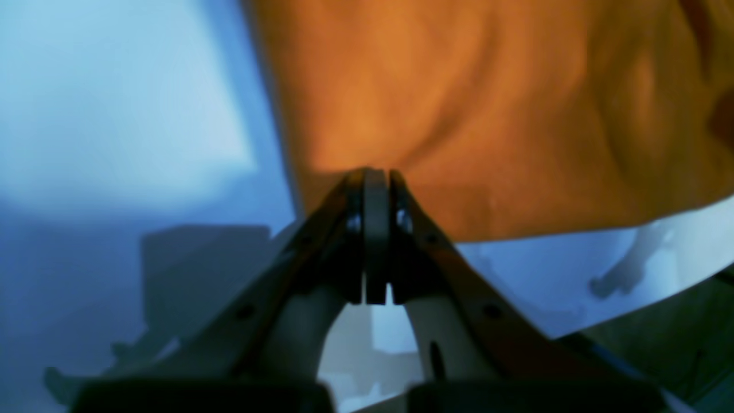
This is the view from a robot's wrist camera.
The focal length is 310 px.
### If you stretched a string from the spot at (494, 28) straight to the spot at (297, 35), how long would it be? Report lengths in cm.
Close to 7.9 centimeters.

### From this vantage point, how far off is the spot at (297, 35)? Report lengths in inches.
It's 4.4 inches away.

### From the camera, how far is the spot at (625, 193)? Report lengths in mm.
I'd estimate 158 millimeters.

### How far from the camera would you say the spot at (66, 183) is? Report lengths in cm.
11.0 centimeters or so.

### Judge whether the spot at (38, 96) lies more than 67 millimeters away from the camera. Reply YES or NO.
YES

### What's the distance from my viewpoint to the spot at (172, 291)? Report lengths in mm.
Roughly 126 millimeters.

